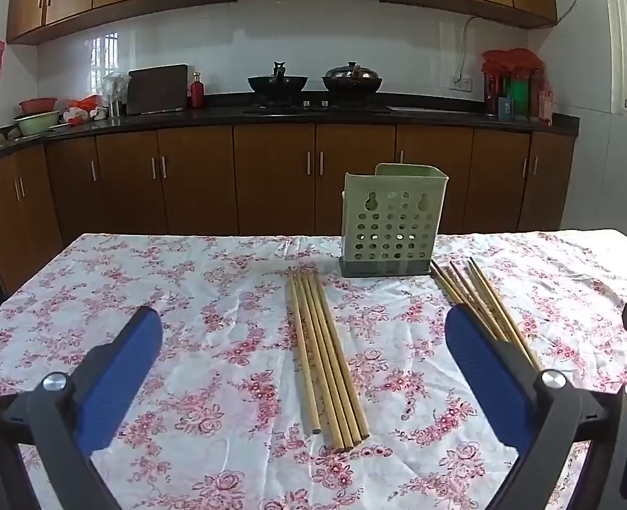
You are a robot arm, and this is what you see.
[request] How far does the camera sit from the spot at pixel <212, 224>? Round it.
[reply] 1.7 m
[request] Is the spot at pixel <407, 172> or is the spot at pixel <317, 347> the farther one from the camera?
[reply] the spot at pixel <407, 172>
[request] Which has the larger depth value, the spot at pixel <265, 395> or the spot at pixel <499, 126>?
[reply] the spot at pixel <499, 126>
